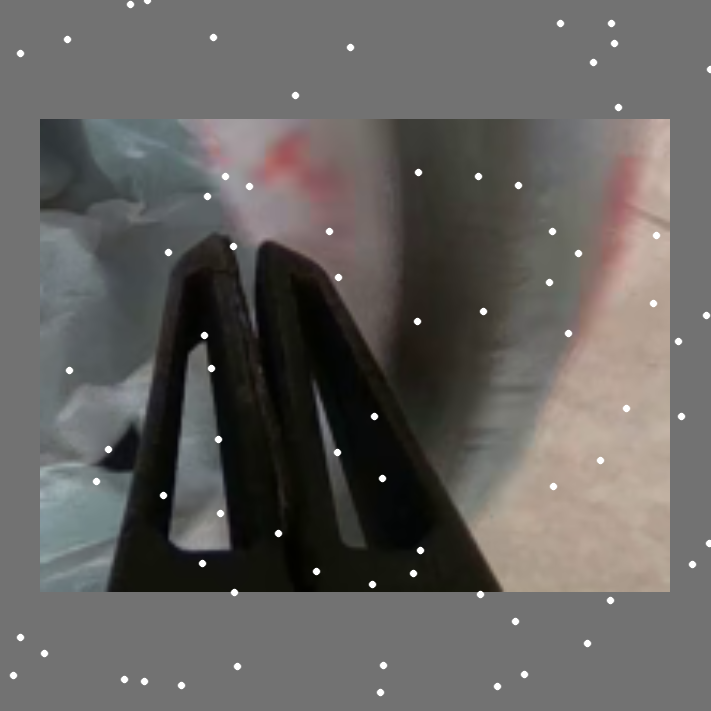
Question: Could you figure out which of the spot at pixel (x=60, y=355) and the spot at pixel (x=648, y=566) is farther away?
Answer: spot at pixel (x=648, y=566)

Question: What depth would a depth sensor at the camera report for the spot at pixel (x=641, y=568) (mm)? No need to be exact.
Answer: 513

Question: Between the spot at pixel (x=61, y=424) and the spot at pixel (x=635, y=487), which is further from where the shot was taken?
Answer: spot at pixel (x=635, y=487)

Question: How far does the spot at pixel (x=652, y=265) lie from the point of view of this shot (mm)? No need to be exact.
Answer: 414

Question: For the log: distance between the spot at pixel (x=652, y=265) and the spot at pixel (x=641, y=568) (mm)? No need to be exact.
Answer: 180

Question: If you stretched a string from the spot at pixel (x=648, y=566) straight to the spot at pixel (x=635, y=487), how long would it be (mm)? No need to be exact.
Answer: 53

